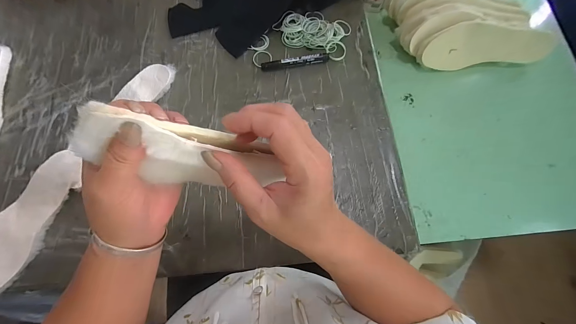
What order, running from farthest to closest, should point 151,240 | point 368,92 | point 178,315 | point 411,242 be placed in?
point 368,92
point 411,242
point 178,315
point 151,240

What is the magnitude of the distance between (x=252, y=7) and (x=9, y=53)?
545 millimetres

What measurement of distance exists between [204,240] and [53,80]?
48.7cm

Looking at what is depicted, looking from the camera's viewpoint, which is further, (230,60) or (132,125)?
(230,60)

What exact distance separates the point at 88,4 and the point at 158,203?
2.191ft

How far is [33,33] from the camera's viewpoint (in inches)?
22.15

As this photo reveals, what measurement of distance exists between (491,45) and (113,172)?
2.363 ft

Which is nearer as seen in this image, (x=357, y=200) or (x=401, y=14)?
(x=357, y=200)

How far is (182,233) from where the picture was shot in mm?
434

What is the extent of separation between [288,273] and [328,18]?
53.4cm

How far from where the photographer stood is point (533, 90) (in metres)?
0.60

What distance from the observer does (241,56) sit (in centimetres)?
54.1

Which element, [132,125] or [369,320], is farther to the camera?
[369,320]

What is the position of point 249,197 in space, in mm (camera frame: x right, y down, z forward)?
(-28, 26, 180)

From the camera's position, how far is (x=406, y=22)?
538mm

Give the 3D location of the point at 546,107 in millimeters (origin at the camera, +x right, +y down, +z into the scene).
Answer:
(591, -124, 567)

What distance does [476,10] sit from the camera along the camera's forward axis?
524 mm

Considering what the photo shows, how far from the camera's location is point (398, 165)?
0.45 metres

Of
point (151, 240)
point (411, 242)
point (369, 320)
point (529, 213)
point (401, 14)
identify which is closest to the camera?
point (151, 240)

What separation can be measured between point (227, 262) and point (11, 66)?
0.64m

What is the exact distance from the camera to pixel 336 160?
469 mm

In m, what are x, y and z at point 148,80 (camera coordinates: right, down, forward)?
(-0.287, -0.168, 0.510)

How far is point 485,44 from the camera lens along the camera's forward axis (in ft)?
1.75
